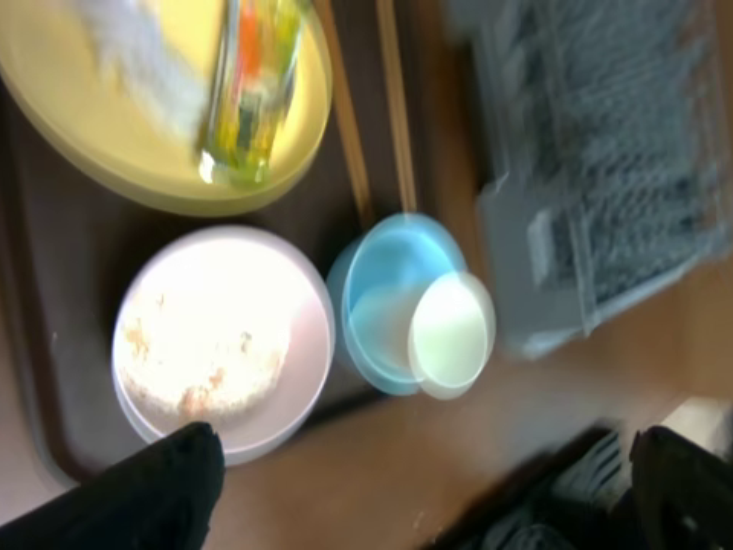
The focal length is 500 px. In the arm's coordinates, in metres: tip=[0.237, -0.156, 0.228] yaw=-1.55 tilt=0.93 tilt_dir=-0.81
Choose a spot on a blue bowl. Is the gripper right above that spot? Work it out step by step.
Blue bowl: pixel (403, 254)
Spot straight below the gripper: (123, 375)
Error right in the picture ≈ 0.190 m
Error up in the picture ≈ 0.083 m
Picture right, in the arm's axes = (cos(yaw), sin(yaw)) = (cos(-1.55), sin(-1.55)) = (0.021, -1.000)
Picture up, in the arm's axes = (-sin(yaw), cos(yaw)) = (1.000, 0.021)
Move = error right × picture right + error up × picture up = 0.190 × (0.021, -1.000) + 0.083 × (1.000, 0.021) = (0.087, -0.188) m
New position = tip + move = (0.237, -0.156) + (0.087, -0.188) = (0.324, -0.344) m
Length of the move = √(0.087² + (-0.188)²) = 0.207 m
Lined up (within 0.02 m)? 0.207 ≥ 0.02, so no
